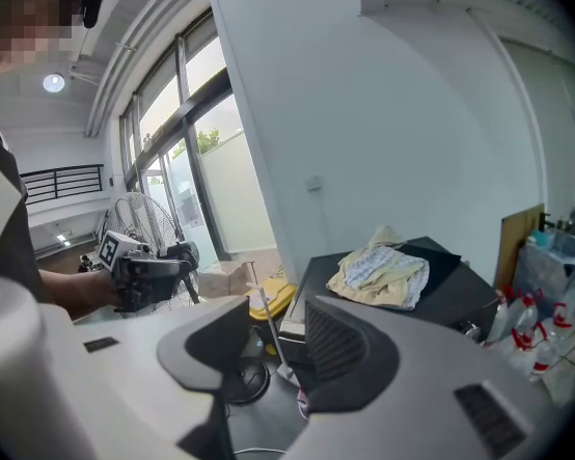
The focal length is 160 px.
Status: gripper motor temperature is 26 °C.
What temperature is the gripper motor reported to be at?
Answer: The gripper motor is reported to be at 26 °C.
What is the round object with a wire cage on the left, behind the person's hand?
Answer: An electric fan
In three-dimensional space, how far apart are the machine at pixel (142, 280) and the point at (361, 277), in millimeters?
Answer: 555 millimeters
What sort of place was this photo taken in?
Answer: It was taken indoors, in a high-ceilinged room with pale walls and tall windows.
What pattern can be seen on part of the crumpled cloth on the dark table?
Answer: Part of the cloth has a checked pattern.
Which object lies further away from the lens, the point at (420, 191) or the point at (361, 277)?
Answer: the point at (420, 191)
